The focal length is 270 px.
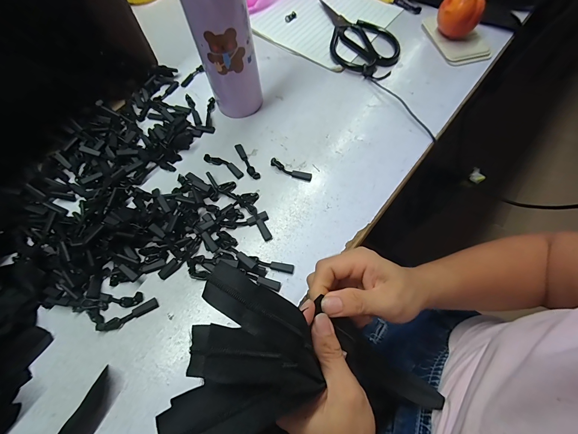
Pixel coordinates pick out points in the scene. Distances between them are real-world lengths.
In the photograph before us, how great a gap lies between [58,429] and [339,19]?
23.74 inches

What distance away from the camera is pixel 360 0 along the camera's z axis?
1.536 ft

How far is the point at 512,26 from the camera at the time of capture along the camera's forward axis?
42.7 centimetres

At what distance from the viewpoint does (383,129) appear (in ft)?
1.16

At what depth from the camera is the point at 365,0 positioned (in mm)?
466

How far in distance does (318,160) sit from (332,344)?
21.5 centimetres

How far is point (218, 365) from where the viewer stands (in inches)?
5.19

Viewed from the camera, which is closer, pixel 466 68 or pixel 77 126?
pixel 77 126

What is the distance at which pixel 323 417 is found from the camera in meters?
0.17

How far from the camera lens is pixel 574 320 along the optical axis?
192mm

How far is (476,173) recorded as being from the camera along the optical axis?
545mm

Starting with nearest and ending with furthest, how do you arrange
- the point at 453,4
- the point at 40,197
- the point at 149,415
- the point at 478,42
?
1. the point at 149,415
2. the point at 40,197
3. the point at 453,4
4. the point at 478,42

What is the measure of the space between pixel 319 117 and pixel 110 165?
0.27 m

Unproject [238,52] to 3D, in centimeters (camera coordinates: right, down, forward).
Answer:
(-5.5, -17.7, 29.7)

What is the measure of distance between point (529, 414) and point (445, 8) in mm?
463

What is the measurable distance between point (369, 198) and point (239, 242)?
0.508 ft

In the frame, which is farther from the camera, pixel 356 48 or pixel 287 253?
pixel 356 48

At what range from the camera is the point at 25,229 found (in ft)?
1.01

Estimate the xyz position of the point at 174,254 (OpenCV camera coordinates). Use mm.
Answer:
(-122, 40, 292)

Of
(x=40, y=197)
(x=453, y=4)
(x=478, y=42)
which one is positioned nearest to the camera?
(x=40, y=197)

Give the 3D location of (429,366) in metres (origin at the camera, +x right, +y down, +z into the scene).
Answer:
(0.155, 0.164, 0.302)

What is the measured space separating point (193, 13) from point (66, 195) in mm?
250

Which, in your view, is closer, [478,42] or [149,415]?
[149,415]
